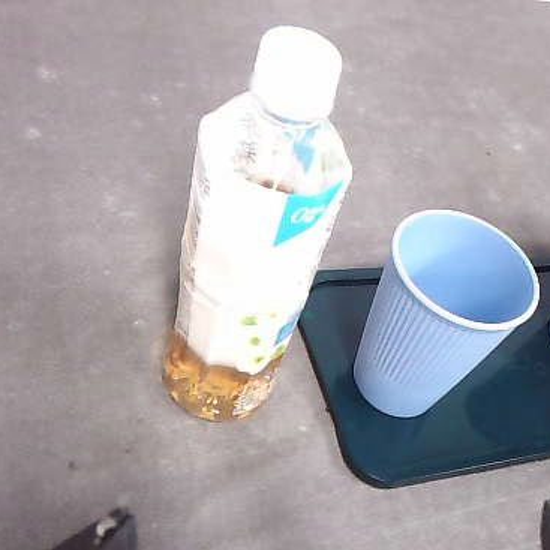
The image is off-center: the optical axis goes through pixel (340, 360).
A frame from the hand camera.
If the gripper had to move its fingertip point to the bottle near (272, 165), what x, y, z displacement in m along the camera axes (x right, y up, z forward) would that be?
[-0.027, 0.103, 0.131]

